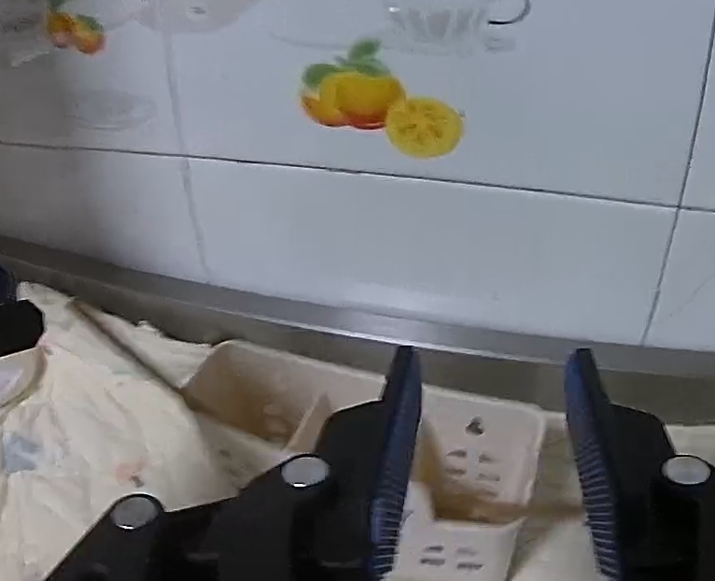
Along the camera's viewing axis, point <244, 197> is 0.40 m out.
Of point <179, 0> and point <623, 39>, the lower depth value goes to point <623, 39>.
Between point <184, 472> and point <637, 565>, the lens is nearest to point <637, 565>.
